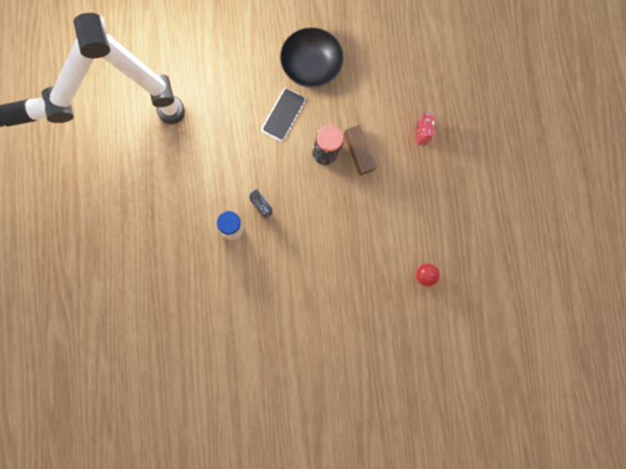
Between the jar at (327, 144) and the spot at (425, 380), how far is it?
=> approximately 72 cm
camera to the spot at (425, 380) distance pls
=> approximately 145 cm
Next: the bowl at (311, 57) or the can at (230, 225), which is closer to the camera?
=> the can
What depth does the camera see the block at (360, 150) at?
=> approximately 149 cm
Is the spot at (288, 127) in excess of 70 cm from the lens? (yes/no)
=> yes
Compute the depth of the jar at (327, 144) in camera coordinates.
=> approximately 137 cm
How far from the camera would you say the spot at (292, 378) is?
=> approximately 142 cm
